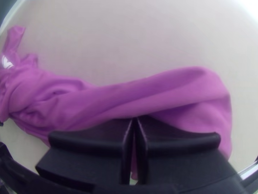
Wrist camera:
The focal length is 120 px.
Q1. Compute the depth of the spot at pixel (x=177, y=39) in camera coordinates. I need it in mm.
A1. It's about 127 millimeters away.

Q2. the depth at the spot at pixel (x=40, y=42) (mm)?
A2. About 176 millimeters.

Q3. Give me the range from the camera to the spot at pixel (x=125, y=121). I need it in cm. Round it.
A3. Depth: 8 centimeters.

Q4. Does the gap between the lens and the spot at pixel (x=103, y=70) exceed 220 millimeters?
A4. no

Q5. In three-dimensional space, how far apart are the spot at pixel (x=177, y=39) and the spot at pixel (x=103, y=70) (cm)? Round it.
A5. Looks like 10 centimeters.

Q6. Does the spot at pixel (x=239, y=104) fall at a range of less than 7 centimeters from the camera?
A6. no

